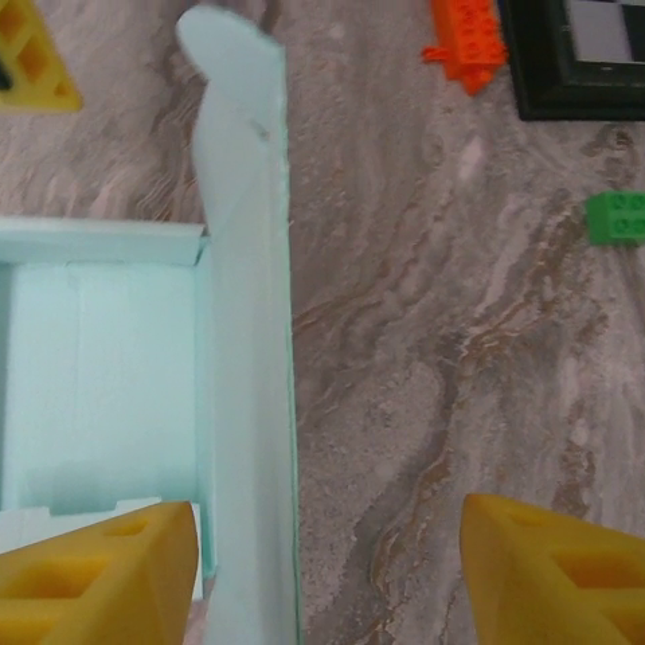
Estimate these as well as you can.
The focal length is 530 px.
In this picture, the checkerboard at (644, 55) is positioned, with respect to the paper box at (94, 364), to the right.
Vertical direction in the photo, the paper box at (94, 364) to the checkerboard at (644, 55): up.
